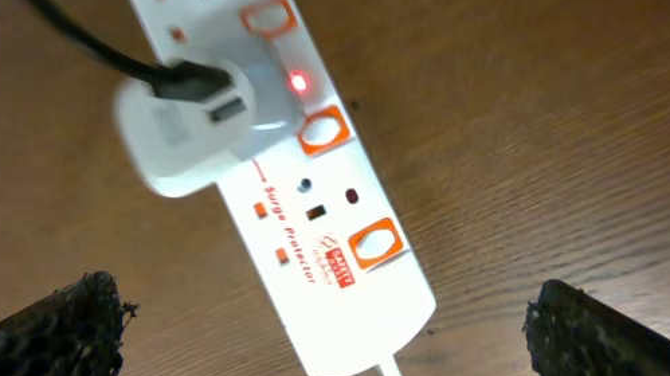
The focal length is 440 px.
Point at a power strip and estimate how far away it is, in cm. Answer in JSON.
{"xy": [312, 211], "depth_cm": 18.6}
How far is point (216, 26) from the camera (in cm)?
18.8
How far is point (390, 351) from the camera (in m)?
0.188
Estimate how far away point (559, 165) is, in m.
0.199
